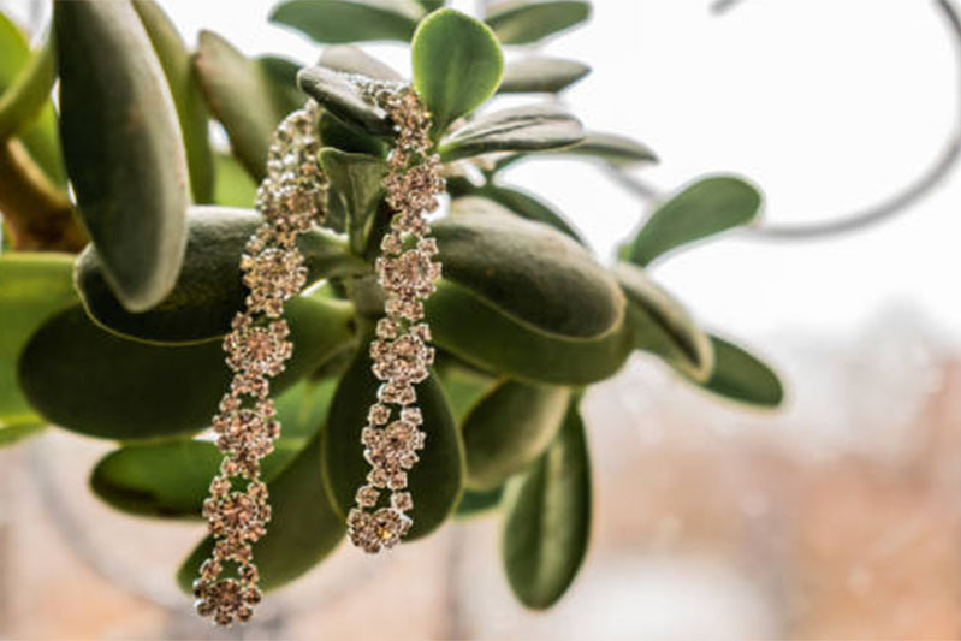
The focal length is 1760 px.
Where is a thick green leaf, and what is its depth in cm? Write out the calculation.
Pixel: (154, 373)
Opposite edges: (24, 392), (346, 344)
Span in the image = √((346 − 24)² + (392 − 344)²) = 326 px
True span ≈ 4.9 cm
Depth = focal length × true span ÷ span in the image = 1760 × 4.9 ÷ 326 = 26.5 cm
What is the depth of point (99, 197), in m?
0.207
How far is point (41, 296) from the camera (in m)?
0.280
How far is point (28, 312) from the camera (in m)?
0.280
